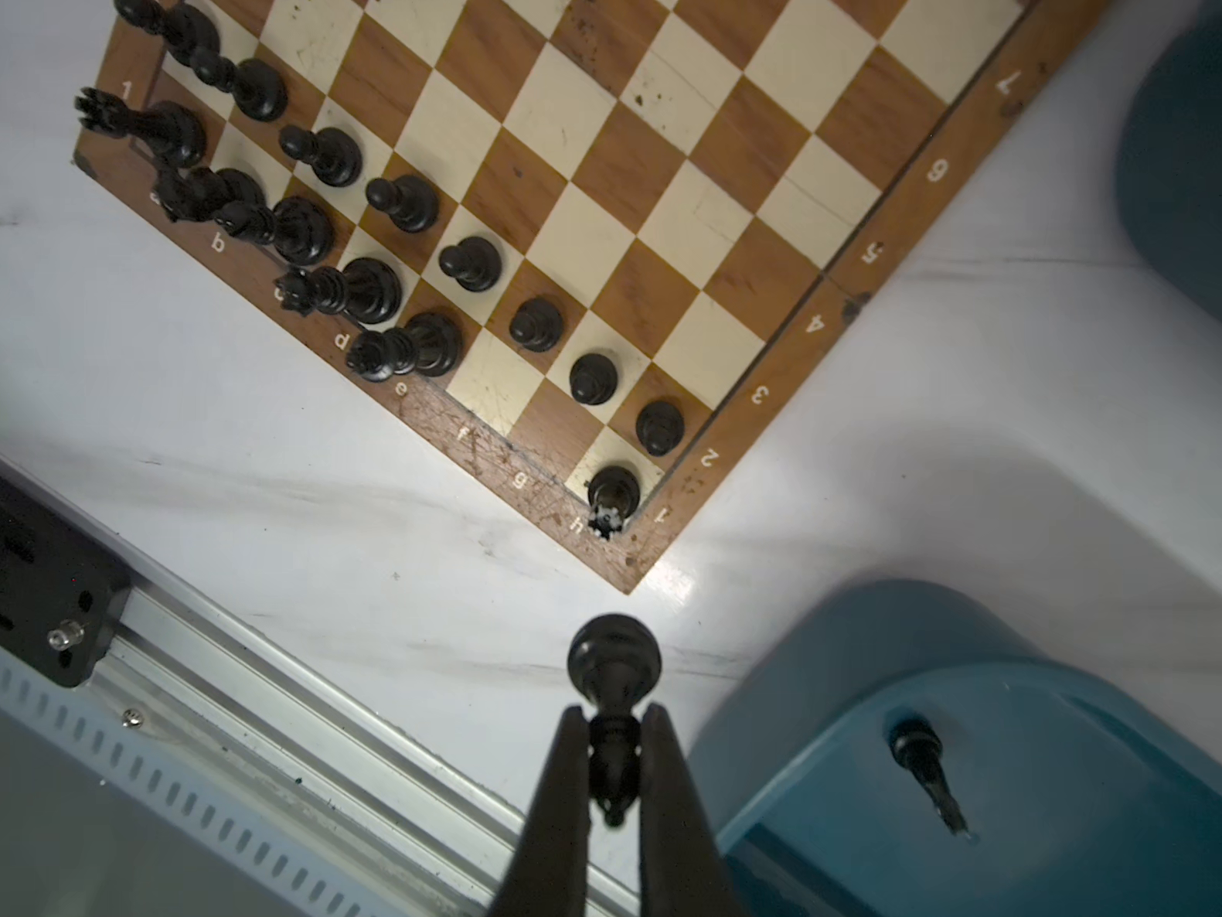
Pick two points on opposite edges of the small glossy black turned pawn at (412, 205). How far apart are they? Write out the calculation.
Physical span ≈ 2.0 cm
Edge pixels: (379, 178), (434, 223)
Apparent span = √((434 - 379)² + (223 - 178)²) = 71 px
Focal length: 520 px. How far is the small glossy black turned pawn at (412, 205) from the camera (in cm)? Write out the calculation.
Depth = focal length · physical span / apparent span = 520 · 2.0 / 71 = 14.6 cm
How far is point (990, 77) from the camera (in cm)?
13.9
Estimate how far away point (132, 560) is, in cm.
23.4
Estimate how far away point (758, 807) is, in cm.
14.1
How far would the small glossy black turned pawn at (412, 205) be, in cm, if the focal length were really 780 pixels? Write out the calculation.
Depth = focal length · physical span / apparent span = 780 · 2.0 / 71 = 22.0 cm
